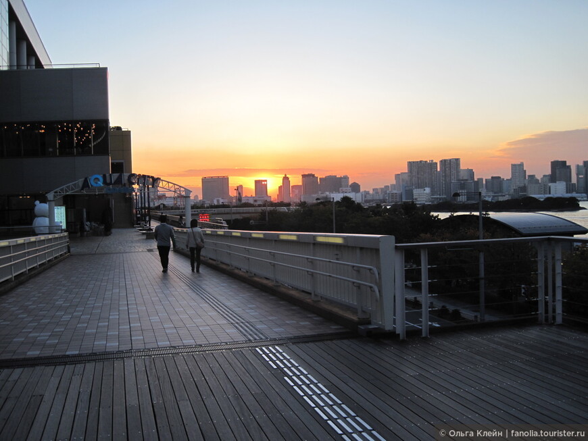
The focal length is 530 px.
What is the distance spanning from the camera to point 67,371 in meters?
5.05

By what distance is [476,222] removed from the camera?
188 ft

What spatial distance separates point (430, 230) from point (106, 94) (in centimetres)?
4215

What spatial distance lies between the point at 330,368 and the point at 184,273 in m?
10.4

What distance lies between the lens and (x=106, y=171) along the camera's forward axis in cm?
4506

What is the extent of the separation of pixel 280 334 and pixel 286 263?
3.35 metres

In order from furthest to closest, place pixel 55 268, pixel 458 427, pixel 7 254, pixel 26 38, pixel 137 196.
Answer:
pixel 137 196
pixel 26 38
pixel 55 268
pixel 7 254
pixel 458 427

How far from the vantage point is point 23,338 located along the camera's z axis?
6.59 metres

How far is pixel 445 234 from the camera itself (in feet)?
178

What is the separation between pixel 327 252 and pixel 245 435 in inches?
171

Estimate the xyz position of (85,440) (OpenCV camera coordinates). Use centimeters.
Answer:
(-141, 149, 356)

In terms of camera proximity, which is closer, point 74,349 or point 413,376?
point 413,376

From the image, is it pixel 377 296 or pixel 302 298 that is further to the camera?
pixel 302 298

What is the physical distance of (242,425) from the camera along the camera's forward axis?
3777 millimetres

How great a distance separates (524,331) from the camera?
249 inches

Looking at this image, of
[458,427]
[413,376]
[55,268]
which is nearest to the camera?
[458,427]

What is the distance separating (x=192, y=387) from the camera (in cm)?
454

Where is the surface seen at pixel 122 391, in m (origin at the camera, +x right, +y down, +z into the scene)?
(-1.45, 1.45, 4.47)

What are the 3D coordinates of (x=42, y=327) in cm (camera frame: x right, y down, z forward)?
(-346, 148, 725)

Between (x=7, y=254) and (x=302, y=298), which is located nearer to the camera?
(x=302, y=298)

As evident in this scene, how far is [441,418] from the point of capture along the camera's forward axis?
3818 mm

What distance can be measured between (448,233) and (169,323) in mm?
51656

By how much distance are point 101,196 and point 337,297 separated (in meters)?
48.4
